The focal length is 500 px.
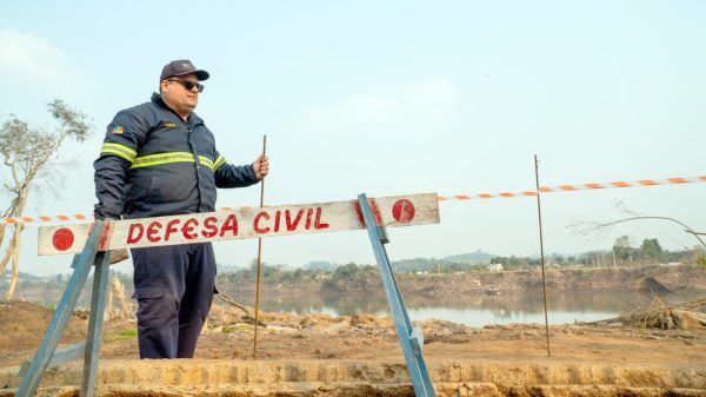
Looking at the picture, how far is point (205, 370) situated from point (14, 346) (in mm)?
8038

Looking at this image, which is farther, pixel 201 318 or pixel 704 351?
pixel 704 351

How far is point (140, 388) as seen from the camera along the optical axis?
226 centimetres

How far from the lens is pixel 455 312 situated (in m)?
29.6

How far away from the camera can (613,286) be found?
50688mm

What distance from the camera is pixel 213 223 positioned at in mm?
2080

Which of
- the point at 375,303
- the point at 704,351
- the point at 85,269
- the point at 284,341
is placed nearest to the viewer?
the point at 85,269

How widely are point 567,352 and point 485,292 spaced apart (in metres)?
52.4

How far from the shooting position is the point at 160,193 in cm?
269

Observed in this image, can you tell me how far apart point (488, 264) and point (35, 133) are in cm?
6635

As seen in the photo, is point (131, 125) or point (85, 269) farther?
point (131, 125)

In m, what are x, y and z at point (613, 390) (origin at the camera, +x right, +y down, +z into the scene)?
(1.16, 0.85, 2.23)

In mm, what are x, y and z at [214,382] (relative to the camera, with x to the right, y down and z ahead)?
(-642, 853, 2330)

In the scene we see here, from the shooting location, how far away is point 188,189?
278cm

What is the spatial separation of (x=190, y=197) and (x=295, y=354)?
12.1 ft

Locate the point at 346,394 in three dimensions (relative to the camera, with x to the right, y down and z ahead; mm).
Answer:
(-29, 868, 2230)

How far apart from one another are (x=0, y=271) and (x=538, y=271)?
51.4 meters

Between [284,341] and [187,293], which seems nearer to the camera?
[187,293]

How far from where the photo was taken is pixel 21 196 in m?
17.9

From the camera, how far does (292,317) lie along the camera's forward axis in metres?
13.9

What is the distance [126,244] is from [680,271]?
54988 mm

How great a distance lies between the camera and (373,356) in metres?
5.28

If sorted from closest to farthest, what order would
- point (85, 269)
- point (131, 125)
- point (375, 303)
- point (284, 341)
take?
point (85, 269) < point (131, 125) < point (284, 341) < point (375, 303)
